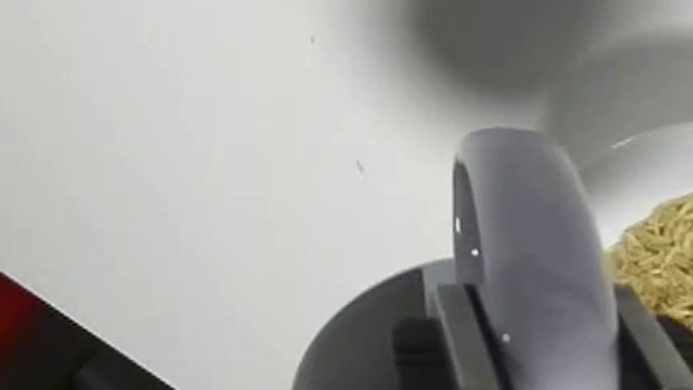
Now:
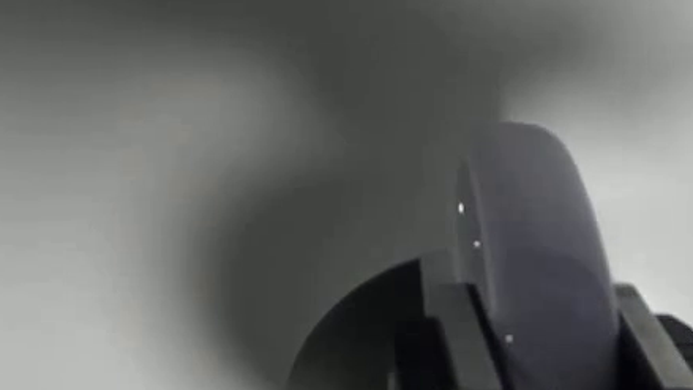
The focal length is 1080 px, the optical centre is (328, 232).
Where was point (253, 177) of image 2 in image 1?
out of view
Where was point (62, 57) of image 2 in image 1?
out of view
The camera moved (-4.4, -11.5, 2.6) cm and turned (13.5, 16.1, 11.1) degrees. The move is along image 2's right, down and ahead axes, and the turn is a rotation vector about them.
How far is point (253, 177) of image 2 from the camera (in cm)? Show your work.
In image 1: out of view, so can't triangulate
Depth by eye: about 24.2 cm
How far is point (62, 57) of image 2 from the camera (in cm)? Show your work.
In image 1: out of view, so can't triangulate
Depth by eye: about 23.4 cm
